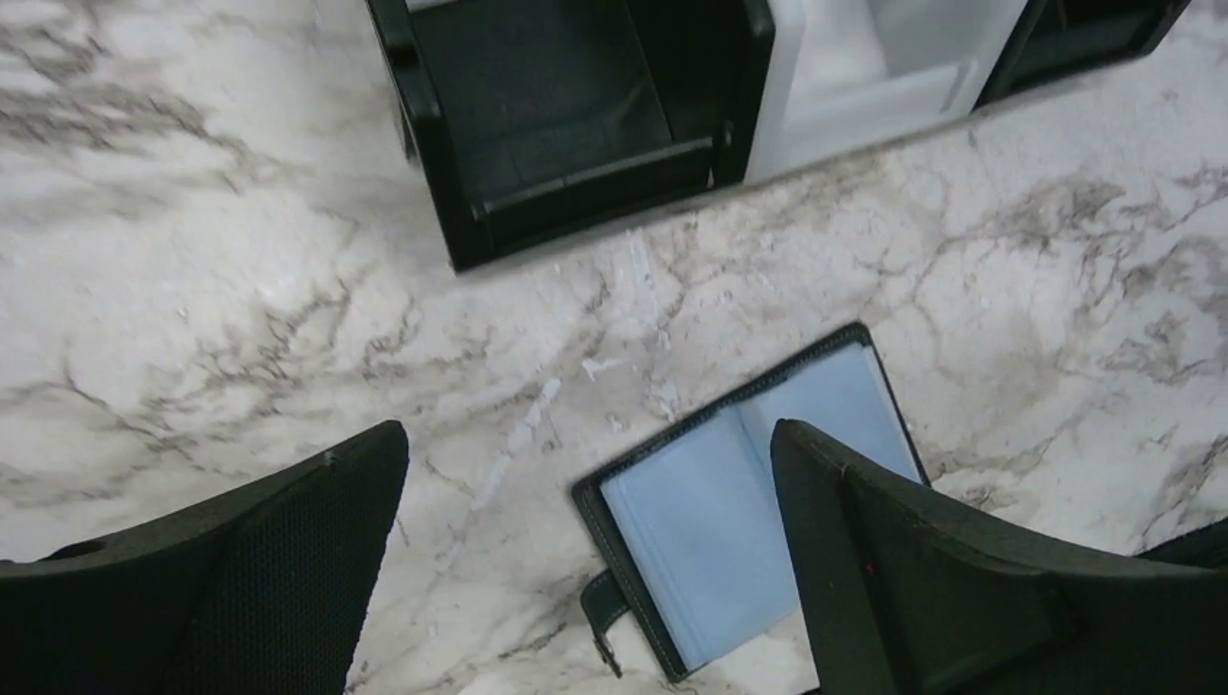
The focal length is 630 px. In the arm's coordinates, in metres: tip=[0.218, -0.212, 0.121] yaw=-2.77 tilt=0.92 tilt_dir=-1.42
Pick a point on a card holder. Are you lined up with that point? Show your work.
Card holder: pixel (675, 503)
Spot straight below the gripper: (522, 402)
Error right in the image ≈ 0.063 m
Error up in the image ≈ -0.043 m
Image right, in the arm's axes = (cos(yaw), sin(yaw)) = (cos(-2.77), sin(-2.77)) = (-0.932, -0.363)
Image up, in the arm's axes = (-sin(yaw), cos(yaw)) = (0.363, -0.932)
Move = error right · image right + error up · image up = 0.063 · (-0.932, -0.363) + (-0.043) · (0.363, -0.932) = (-0.074, 0.017) m
Target = tip + move = (0.218, -0.212) + (-0.074, 0.017) = (0.144, -0.195) m
Length of the move = √((-0.074)² + 0.017²) = 0.076 m
Lined up (within 0.02 m)? 0.076 ≥ 0.02, so no
